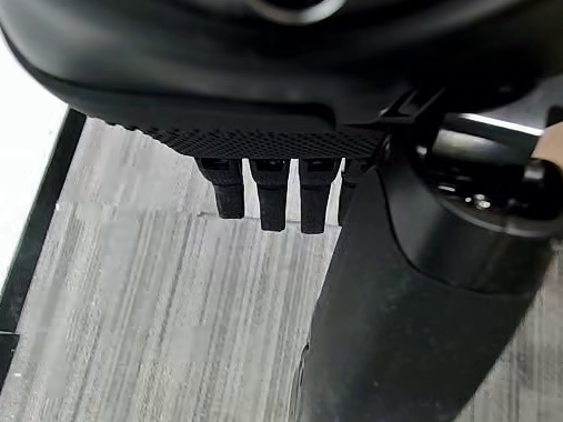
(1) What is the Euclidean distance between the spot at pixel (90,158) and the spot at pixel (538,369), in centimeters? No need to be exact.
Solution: 89 cm
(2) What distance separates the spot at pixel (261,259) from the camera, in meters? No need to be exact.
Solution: 0.59 m
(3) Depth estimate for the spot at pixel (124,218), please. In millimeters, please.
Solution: 685 mm
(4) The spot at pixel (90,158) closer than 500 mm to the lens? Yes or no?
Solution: no
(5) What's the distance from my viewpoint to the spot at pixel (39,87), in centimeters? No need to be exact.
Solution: 70 cm
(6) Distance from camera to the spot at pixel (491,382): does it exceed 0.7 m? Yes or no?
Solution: no
